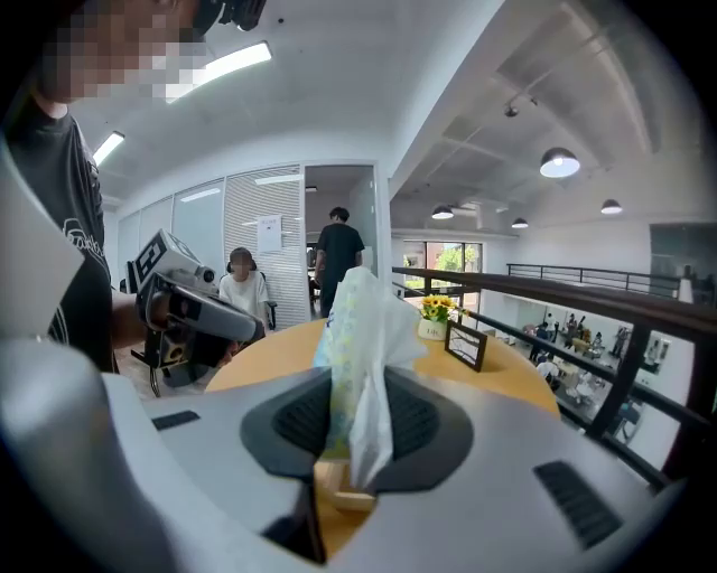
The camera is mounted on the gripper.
Comparing how far the point at <425, 144> and the packet at pixel <356, 337> are from the camera, the farther is the point at <425, 144>.
The camera sees the point at <336, 161> at a depth of 5.4 feet.
Looking at the point at <231, 257> and the point at <480, 225>, what sits nearer the lens is the point at <231, 257>.
The distance from the camera to the point at <416, 208> is 13.3 feet.
The camera sees the point at <327, 166> at a depth of 5.5 feet.
The point at <467, 330> lies at roughly 1.3 feet from the camera.
